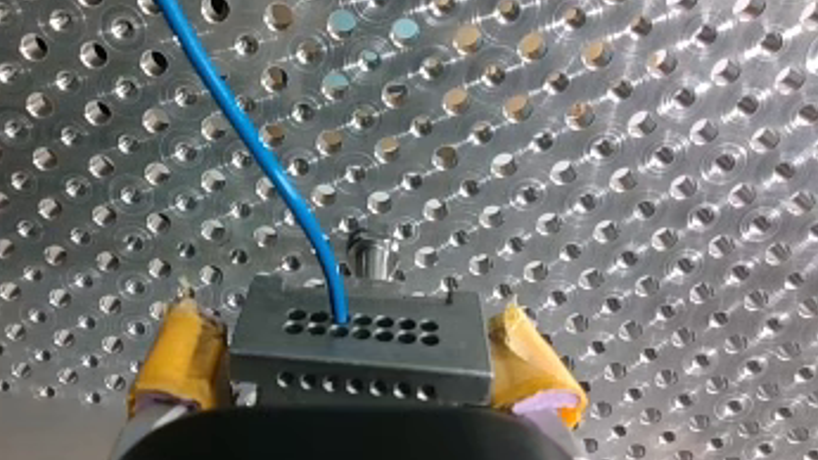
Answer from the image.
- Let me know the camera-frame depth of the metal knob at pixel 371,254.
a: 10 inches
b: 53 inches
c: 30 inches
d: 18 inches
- a
